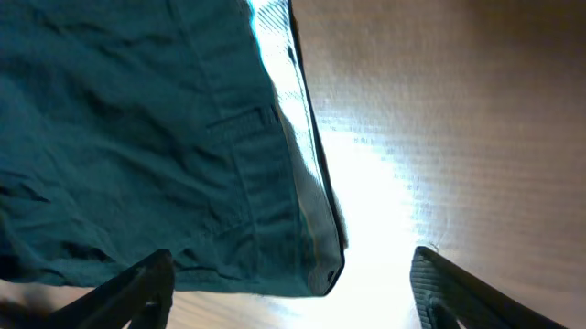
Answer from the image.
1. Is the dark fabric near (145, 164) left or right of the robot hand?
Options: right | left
left
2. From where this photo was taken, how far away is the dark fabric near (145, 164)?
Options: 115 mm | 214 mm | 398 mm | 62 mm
214 mm
